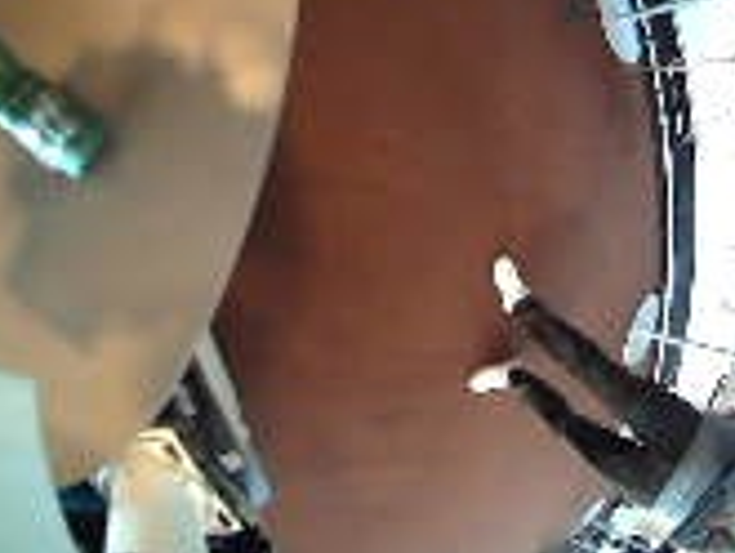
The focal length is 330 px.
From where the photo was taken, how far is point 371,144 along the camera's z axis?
0.990 m

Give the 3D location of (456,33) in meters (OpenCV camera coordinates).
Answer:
(0.333, -0.863, 0.966)

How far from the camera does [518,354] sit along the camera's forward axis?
5.080 ft

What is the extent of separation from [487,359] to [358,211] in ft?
2.926

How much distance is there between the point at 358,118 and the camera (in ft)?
3.102

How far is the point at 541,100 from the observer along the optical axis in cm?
120.7

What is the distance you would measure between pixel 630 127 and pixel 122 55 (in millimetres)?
2371

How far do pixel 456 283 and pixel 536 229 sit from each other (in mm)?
468

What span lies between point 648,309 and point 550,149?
1.702m

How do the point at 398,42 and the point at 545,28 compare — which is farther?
the point at 545,28

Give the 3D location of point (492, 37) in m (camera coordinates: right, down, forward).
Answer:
(0.508, -0.905, 1.026)

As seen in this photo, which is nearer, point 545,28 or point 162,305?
point 162,305

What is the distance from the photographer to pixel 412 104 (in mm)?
995

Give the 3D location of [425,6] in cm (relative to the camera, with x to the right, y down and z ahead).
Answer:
(20.3, -91.9, 88.9)

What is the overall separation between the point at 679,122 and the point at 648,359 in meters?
1.965

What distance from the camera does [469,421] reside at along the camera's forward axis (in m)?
1.542

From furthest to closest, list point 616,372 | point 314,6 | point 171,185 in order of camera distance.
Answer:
point 616,372 → point 314,6 → point 171,185

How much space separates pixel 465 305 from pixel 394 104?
0.809m

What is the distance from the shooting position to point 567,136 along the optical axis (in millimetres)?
1330

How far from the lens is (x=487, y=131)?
3.743ft

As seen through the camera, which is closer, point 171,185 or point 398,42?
point 171,185

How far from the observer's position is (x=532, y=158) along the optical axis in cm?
126.9

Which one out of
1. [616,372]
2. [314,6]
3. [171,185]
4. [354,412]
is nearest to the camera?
[171,185]
